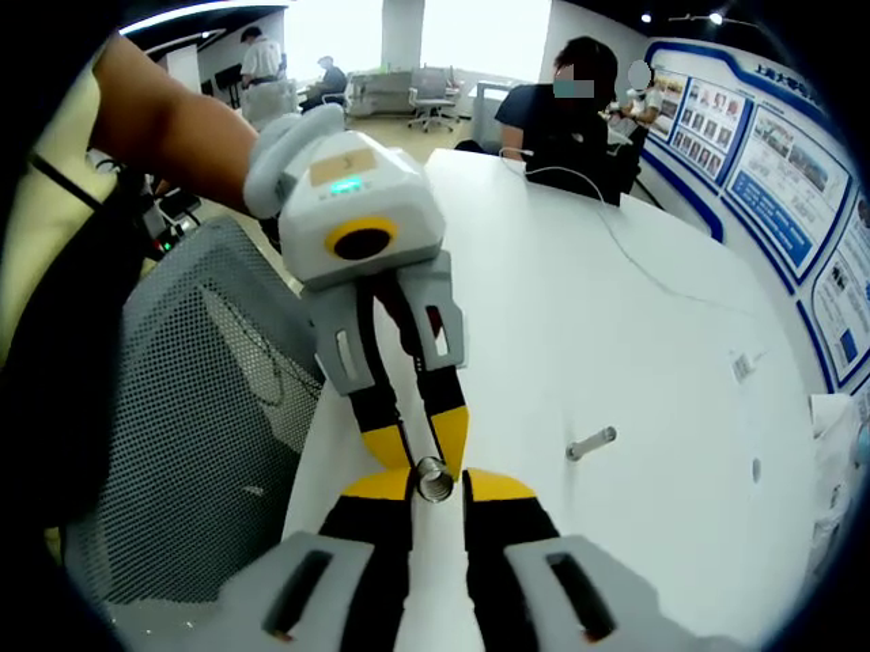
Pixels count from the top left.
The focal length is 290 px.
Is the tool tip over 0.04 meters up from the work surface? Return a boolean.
true
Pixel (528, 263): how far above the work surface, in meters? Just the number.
0.000
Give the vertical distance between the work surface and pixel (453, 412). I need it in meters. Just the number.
0.084
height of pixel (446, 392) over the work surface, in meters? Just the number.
0.091
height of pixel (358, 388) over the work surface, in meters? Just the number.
0.096
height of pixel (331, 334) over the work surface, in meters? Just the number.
0.113
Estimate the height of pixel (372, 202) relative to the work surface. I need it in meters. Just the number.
0.187
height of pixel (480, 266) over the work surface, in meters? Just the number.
0.000
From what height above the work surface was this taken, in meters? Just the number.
0.231
